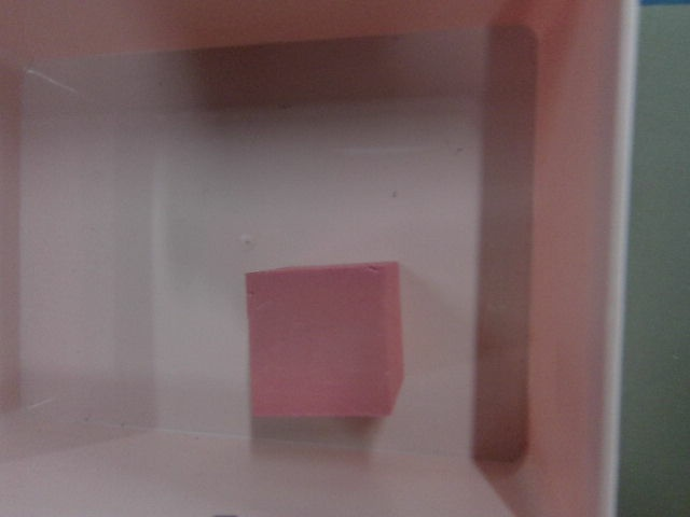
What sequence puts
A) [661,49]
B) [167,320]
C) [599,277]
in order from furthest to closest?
1. [167,320]
2. [661,49]
3. [599,277]

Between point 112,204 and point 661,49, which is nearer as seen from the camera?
point 661,49

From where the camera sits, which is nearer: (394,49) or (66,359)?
(394,49)

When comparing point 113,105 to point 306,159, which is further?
point 113,105

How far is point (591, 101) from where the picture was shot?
0.171 metres

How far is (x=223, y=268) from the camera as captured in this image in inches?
11.07

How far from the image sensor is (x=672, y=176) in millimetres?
237

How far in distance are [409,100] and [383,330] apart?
126mm

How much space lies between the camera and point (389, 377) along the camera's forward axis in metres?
0.205

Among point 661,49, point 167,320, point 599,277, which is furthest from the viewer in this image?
point 167,320

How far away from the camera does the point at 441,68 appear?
0.256 meters

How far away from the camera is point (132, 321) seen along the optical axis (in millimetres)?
293

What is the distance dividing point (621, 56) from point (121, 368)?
29.0 centimetres

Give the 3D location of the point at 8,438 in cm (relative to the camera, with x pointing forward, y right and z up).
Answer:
(28.1, -19.2, -10.3)

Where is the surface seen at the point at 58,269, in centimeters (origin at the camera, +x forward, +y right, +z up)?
(30.2, -17.5, -0.8)

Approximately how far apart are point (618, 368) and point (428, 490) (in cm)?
11.5

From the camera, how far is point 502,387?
251 mm

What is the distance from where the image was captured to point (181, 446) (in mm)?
273

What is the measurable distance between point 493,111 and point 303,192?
0.349 feet

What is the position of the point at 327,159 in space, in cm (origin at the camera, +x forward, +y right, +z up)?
(26.9, -1.0, 5.2)

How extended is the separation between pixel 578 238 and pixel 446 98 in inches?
4.33

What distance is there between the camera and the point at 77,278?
30.0 cm

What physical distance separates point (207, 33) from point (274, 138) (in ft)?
0.211
